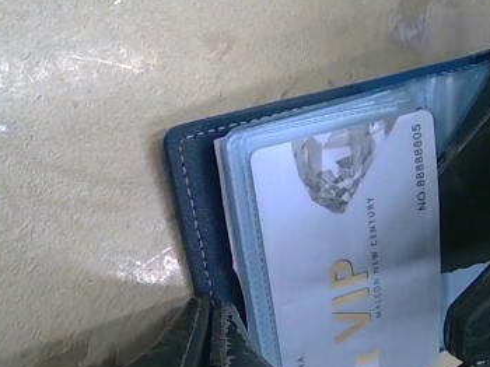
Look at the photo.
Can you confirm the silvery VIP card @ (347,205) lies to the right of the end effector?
yes
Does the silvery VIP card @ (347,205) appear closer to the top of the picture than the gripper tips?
yes
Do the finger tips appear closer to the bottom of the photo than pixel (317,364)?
no
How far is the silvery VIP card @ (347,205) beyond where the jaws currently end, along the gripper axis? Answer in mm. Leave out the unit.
22
